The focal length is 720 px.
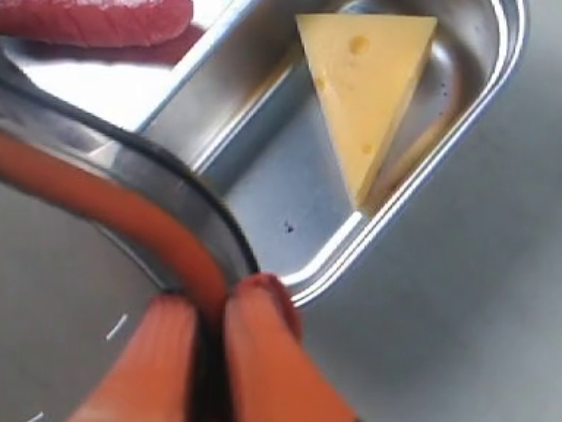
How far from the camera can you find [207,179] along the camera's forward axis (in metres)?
0.294

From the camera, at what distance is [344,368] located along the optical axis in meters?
0.276

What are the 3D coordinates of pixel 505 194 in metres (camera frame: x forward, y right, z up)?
(0.280, 0.083, 0.007)

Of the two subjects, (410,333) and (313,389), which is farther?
(410,333)

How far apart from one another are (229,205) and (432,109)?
8.9 centimetres

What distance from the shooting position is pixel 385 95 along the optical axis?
0.256 metres

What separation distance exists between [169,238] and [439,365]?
19.5cm

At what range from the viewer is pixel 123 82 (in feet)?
1.008

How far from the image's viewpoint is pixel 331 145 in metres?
0.290

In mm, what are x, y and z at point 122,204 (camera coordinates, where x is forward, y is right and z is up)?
(94, -21, 1)

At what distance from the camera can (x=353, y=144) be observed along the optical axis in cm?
25.6

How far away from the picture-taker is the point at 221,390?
0.100m

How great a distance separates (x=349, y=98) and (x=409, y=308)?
3.18 inches

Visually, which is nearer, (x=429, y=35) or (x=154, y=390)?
(x=154, y=390)

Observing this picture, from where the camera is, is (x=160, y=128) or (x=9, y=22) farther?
(x=9, y=22)

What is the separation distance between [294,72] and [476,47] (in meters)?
0.072

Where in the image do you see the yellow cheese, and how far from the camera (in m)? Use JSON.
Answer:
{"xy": [365, 84], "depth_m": 0.258}

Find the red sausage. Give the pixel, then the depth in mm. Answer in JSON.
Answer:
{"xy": [84, 9], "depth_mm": 286}

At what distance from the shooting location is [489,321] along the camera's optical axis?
10.74 inches
